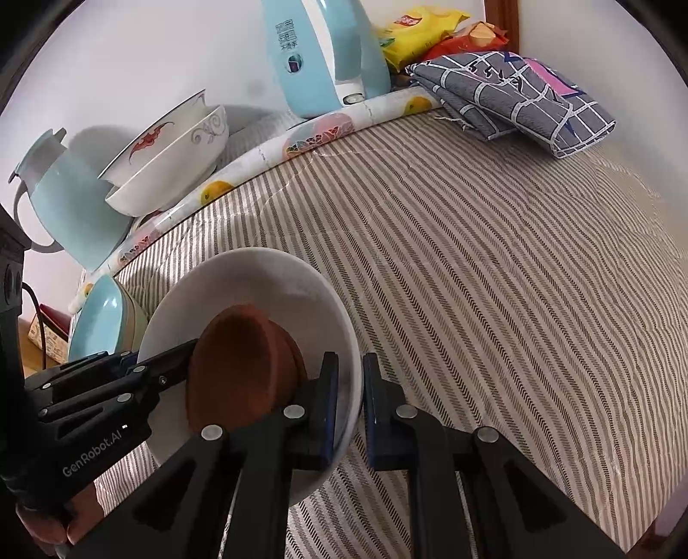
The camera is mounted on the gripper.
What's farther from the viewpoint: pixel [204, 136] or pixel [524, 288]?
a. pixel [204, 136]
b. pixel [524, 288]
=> a.
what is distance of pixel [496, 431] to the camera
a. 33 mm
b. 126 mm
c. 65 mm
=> c.
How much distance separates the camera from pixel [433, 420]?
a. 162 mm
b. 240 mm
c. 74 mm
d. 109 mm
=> c.
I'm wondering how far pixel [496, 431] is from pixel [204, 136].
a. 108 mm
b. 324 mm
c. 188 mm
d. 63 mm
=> b.
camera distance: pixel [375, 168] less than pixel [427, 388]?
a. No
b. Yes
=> a.
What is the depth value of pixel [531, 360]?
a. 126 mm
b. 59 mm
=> a.
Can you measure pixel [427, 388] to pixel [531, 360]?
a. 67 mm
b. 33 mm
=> a.
